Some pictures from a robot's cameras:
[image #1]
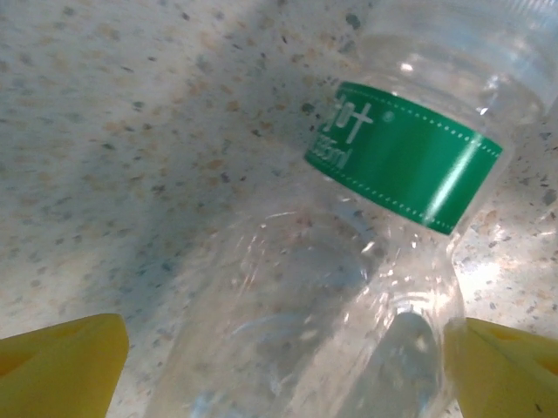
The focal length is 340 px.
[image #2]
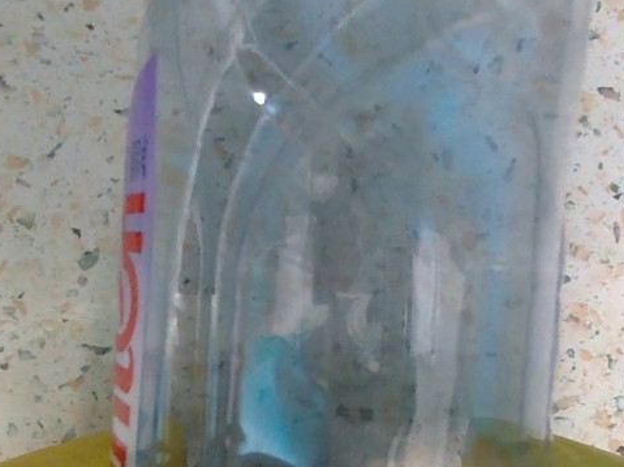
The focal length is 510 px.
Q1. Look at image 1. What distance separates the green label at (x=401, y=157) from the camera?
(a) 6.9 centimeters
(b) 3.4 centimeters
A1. a

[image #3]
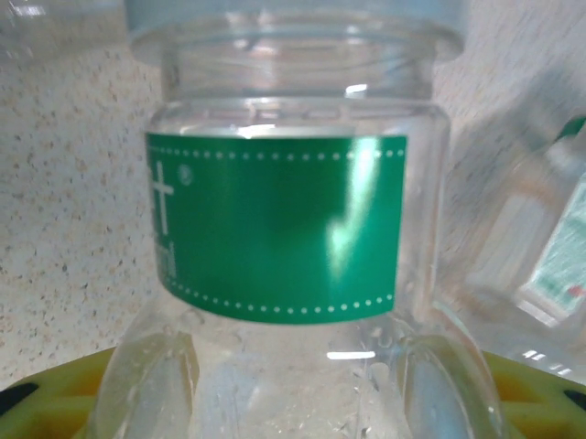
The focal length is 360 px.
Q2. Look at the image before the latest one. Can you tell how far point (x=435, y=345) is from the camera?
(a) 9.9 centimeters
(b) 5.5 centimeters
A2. a

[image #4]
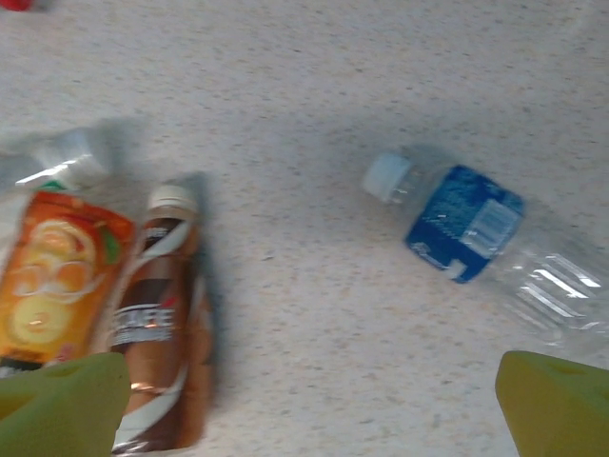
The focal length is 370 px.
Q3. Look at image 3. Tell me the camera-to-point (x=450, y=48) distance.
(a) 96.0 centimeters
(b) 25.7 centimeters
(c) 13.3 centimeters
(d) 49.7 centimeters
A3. b

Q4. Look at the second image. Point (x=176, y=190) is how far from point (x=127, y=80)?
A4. 2.2 centimeters

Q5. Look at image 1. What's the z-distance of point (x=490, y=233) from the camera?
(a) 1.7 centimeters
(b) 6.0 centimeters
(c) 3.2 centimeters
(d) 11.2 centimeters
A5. d

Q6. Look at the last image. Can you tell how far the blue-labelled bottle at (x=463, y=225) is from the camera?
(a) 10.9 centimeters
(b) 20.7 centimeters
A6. b

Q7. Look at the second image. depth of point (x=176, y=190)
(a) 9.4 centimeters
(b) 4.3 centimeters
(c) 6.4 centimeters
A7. a

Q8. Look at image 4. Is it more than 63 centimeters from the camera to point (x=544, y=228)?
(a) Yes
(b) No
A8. b

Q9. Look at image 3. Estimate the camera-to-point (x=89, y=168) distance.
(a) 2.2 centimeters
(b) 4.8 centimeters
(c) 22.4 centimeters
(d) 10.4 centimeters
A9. c

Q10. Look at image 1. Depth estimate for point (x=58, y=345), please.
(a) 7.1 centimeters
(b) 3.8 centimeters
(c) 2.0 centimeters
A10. a

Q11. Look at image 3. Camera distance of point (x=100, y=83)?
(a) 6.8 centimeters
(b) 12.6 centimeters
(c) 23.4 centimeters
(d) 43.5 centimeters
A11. c

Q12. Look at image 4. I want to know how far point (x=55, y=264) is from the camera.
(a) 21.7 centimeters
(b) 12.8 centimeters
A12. a

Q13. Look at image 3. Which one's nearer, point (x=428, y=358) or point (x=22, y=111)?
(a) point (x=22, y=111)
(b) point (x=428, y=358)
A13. b

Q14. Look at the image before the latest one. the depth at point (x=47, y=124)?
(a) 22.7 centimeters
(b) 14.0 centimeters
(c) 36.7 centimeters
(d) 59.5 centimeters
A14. a

